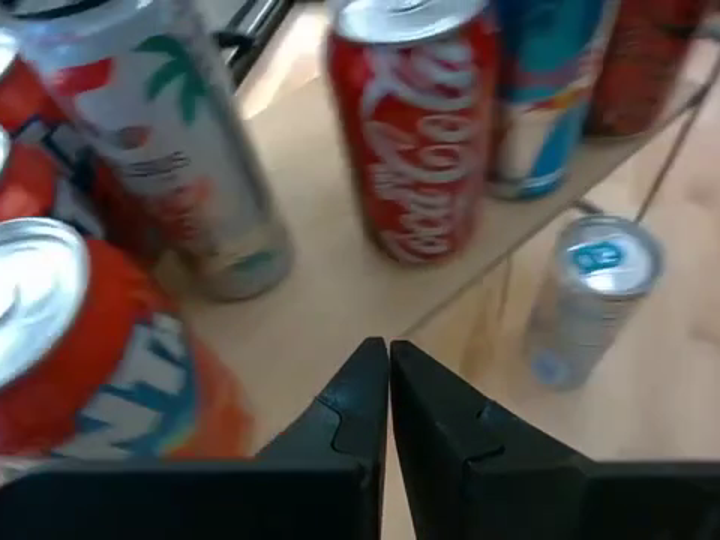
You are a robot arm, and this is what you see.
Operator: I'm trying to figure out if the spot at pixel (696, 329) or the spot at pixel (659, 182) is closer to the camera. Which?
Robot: The spot at pixel (696, 329)
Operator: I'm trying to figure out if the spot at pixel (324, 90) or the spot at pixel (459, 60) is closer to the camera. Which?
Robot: The spot at pixel (459, 60)
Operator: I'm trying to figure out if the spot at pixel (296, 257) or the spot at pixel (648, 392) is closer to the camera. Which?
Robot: The spot at pixel (296, 257)
